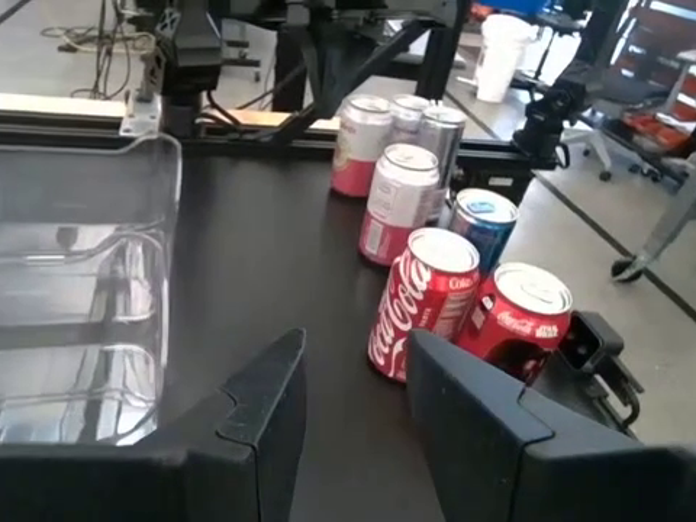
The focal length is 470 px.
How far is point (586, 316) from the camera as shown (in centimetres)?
44.8

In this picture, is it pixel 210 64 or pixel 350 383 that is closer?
pixel 350 383

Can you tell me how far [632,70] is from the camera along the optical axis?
11.928ft

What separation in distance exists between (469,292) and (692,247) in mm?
2770

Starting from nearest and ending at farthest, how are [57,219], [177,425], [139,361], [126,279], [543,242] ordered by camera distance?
[177,425], [139,361], [126,279], [57,219], [543,242]

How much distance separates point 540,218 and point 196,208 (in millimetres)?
2305

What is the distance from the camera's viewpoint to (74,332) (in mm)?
366

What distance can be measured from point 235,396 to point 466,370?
39 millimetres

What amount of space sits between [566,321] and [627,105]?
395.1cm

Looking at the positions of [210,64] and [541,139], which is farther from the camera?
[541,139]

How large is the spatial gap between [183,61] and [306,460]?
0.485 metres

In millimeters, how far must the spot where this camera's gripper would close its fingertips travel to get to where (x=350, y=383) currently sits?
297

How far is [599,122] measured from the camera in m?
3.805

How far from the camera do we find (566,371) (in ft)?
1.495

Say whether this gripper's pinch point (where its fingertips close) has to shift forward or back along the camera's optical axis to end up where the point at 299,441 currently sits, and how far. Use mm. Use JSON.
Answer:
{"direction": "back", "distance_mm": 20}

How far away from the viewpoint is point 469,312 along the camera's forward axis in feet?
1.176

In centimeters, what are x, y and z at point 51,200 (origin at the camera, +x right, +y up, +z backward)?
(-34.4, 7.0, -52.4)

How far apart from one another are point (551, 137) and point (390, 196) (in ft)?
1.606

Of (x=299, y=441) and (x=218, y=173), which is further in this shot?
(x=218, y=173)

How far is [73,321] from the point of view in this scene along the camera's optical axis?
1.215 feet

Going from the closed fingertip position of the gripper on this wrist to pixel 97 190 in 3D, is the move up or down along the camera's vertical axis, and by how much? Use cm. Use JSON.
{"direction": "up", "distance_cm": 10.6}

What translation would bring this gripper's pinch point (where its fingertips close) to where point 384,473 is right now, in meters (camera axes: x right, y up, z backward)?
(0.022, -0.130, -0.221)

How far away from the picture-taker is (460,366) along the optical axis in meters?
0.084

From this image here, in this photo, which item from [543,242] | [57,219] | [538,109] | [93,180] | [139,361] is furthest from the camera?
[543,242]

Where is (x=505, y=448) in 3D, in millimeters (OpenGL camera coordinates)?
(21, -25, -63)

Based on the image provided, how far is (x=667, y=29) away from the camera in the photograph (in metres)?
3.379

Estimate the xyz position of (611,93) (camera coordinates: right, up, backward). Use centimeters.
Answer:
(195.3, 124.5, -359.3)
